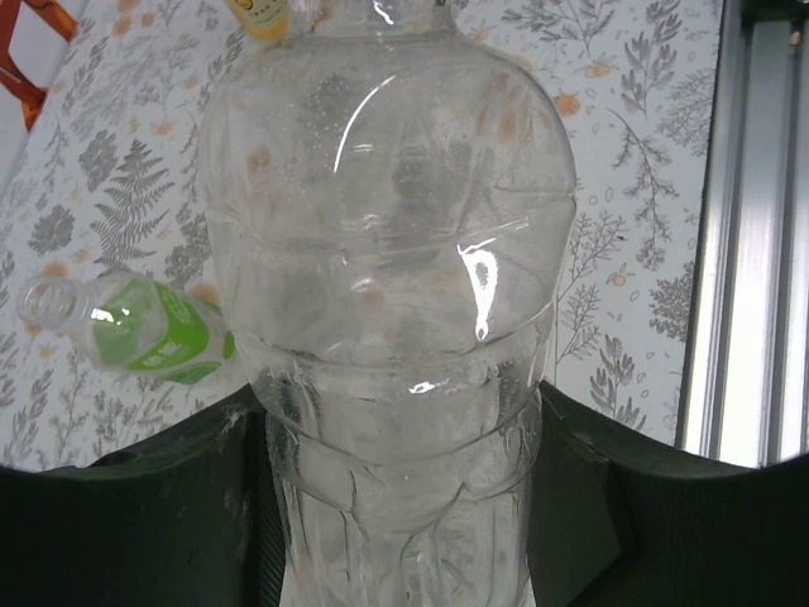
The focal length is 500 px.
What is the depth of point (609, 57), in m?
0.38
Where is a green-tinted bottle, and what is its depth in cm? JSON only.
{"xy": [133, 323], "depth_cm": 30.4}
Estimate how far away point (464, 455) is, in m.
0.12
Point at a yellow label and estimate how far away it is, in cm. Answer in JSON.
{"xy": [268, 19], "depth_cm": 45.6}
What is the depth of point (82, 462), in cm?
43.1
